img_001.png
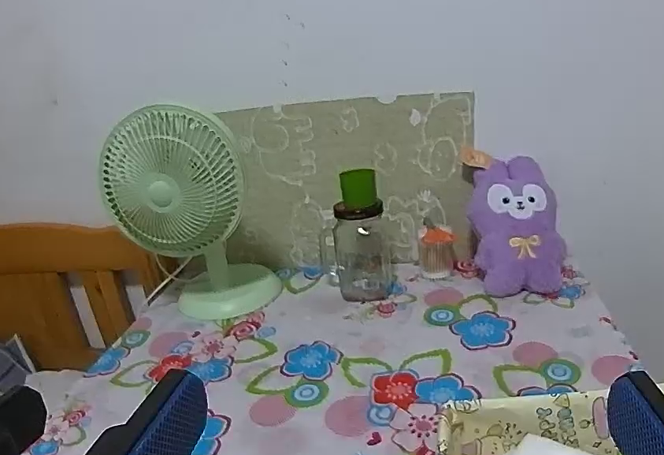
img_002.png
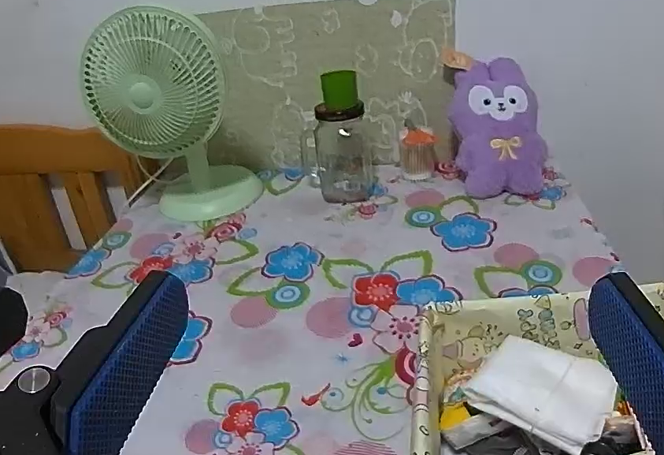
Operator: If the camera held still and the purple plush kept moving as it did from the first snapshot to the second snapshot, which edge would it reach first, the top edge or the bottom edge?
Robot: the top edge
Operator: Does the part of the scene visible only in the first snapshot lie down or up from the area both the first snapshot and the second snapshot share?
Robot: up
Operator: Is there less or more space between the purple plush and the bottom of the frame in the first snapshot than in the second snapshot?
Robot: less
